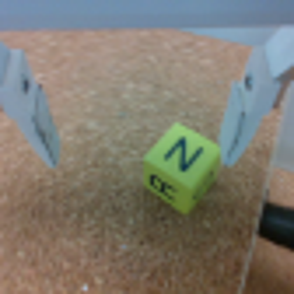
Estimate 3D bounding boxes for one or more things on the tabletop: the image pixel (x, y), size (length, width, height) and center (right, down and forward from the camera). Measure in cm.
yellow-green letter cube: [180, 166]; [3.5, 3.4, 3.5]; [2.2, 1.5, 22.7] cm

